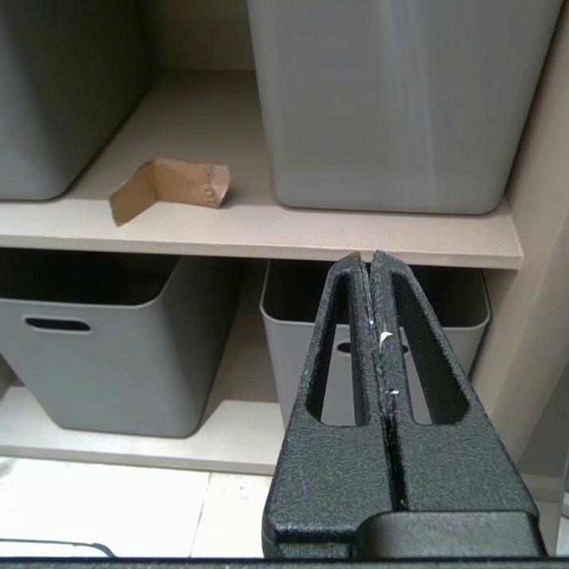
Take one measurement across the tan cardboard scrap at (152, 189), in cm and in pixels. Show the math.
Actual size ≈ 11.6 cm
Endpoints: (109, 197), (229, 176)
Size in pixels = √((229 − 109)² + (197 − 176)²) = 122 px
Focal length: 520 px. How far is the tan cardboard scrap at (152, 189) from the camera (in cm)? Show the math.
Depth = focal length × actual size ÷ size in pixels = 520 × 11.6 ÷ 122 = 49.4 cm
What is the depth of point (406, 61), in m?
0.409
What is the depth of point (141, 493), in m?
0.754
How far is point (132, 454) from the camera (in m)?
0.769
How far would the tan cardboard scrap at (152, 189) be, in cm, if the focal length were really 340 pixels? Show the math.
Depth = focal length × actual size ÷ size in pixels = 340 × 11.6 ÷ 122 = 32.3 cm
